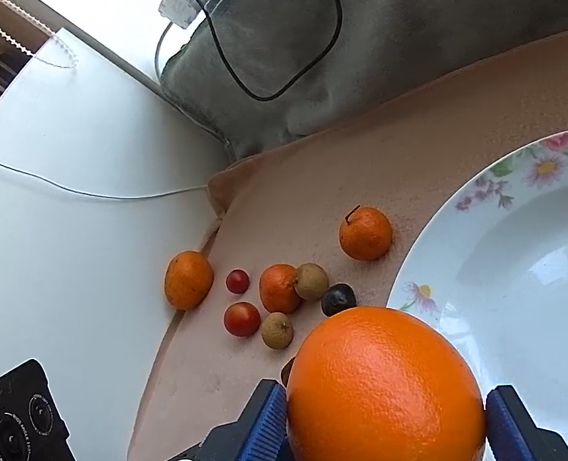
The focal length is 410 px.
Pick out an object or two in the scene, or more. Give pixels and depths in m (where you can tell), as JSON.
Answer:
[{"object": "large orange", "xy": [383, 392], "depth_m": 0.097}, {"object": "white cabinet", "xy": [15, 213]}]

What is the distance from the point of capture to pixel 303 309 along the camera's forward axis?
314mm

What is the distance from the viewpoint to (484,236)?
0.188 m

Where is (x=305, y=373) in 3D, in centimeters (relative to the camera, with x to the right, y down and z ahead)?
(0.5, 4.1, 11.4)

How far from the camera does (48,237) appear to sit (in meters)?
0.458

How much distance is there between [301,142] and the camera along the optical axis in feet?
1.567

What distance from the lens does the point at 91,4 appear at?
494 mm

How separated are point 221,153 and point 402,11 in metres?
0.388

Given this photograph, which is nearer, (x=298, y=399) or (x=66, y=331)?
(x=298, y=399)

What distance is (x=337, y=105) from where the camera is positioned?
389mm

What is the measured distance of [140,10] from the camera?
0.537 metres

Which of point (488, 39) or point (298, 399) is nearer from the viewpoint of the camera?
point (298, 399)

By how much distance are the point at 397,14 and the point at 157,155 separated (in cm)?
38.7

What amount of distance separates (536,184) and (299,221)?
0.247 metres

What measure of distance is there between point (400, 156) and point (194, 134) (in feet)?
1.184

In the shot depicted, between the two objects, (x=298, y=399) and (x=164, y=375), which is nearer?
(x=298, y=399)

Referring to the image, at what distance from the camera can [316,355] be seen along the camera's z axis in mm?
116

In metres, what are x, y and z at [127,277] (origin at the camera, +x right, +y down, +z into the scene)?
(-0.210, 0.054, 0.514)
